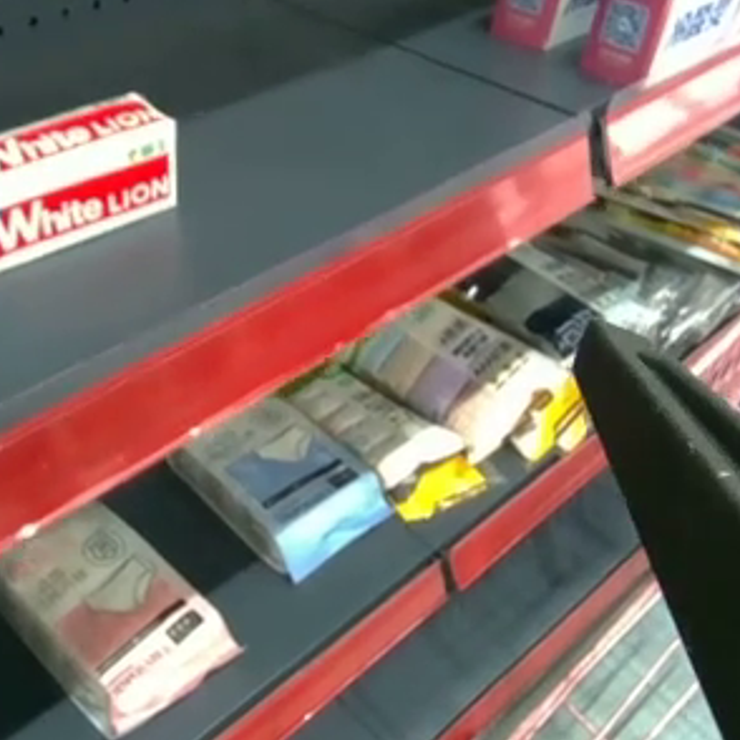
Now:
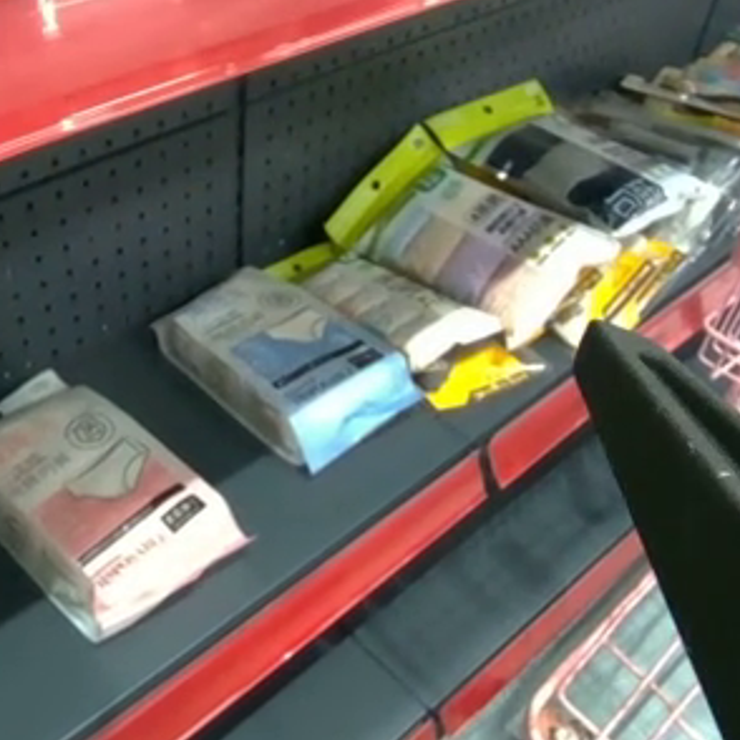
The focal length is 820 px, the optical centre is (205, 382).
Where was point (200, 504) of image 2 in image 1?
[198, 619]
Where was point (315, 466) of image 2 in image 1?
[298, 576]
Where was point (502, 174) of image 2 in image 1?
[468, 297]
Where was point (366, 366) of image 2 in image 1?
[343, 485]
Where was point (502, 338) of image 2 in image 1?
[464, 454]
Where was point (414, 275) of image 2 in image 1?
[388, 391]
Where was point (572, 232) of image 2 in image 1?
[527, 360]
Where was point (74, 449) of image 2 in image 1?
[90, 565]
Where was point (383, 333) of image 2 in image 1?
[359, 452]
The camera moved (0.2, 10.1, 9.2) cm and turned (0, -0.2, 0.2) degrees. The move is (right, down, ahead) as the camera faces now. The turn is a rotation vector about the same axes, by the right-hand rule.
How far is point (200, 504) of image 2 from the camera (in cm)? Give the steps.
In image 1: (198, 619)
Lens distortion: small
Without the rotation = (198, 619) rotated by (0, 0.2, -0.2) degrees = (202, 619)
Parallax in y = 619 − 504 = 115 px
Pixels from centre = 619 − 382 = 237 px
Depth = (focal length × move down − pixels from centre × move ahead) ÷ parallax = (820 × 10.1 − 237 × 9.2) ÷ 115 = (8282 − 2180.4) ÷ 115 = 6101.6 ÷ 115 = 53.1 cm
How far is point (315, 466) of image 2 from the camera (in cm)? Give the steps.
In image 1: (298, 576)
Lens distortion: small
Without the rotation = (298, 576) rotated by (0, 0.2, -0.2) degrees = (302, 576)
Parallax in y = 576 − 466 = 110 px
Pixels from centre = 576 − 382 = 194 px
Depth = (focal length × move down − pixels from centre × move ahead) ÷ parallax = (820 × 10.1 − 194 × 9.2) ÷ 110 = (8282 − 1784.8) ÷ 110 = 6497.2 ÷ 110 = 59.1 cm
